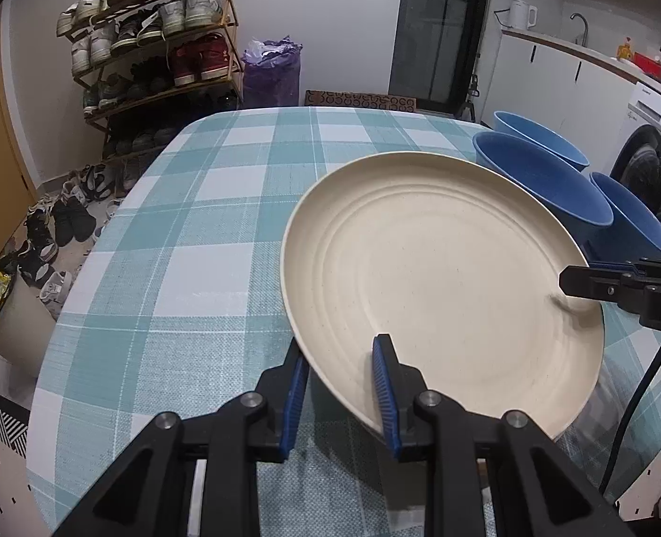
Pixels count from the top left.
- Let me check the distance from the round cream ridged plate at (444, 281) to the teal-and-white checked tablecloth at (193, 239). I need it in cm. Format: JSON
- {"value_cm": 21}
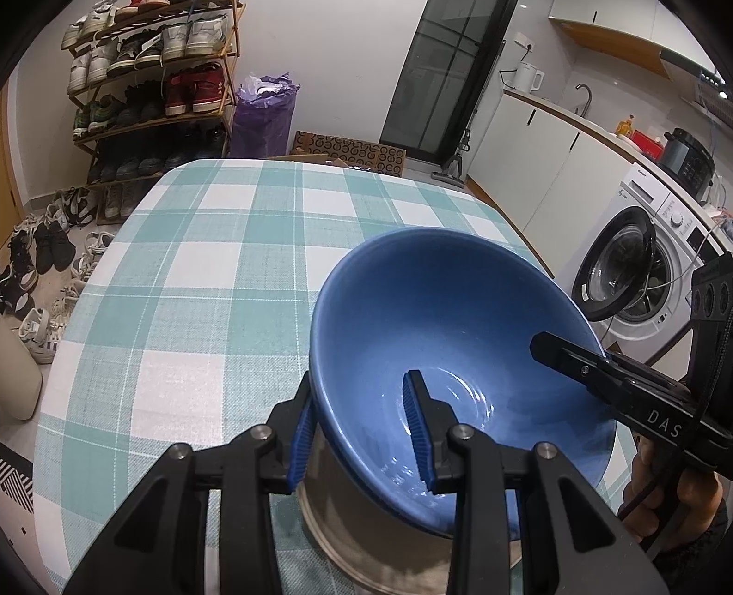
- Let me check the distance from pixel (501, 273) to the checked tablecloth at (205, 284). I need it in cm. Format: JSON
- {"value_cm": 26}
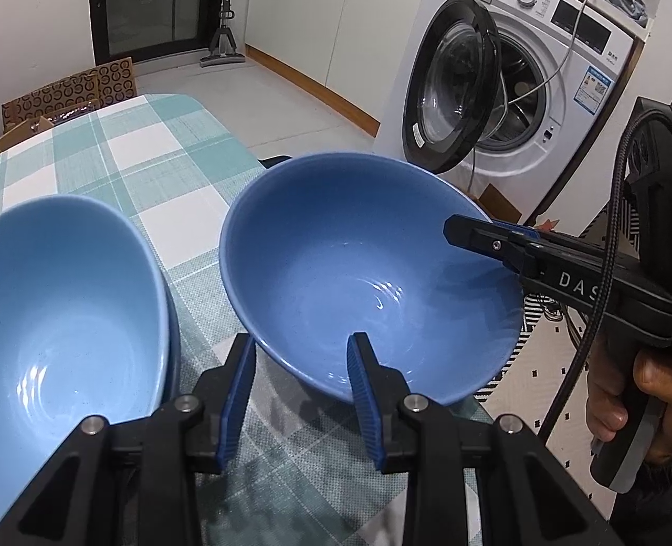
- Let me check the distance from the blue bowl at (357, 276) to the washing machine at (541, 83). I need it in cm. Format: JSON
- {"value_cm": 80}
